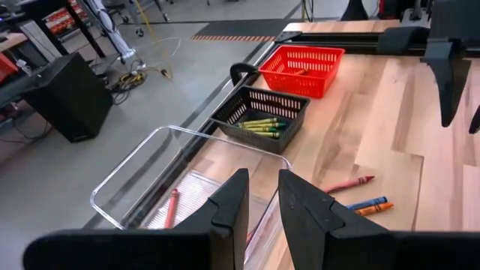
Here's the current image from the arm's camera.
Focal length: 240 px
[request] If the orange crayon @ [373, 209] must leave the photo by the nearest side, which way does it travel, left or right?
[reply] Right.
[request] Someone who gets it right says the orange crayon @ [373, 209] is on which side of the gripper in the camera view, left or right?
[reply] Right.
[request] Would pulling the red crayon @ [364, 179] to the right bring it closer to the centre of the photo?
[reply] No.
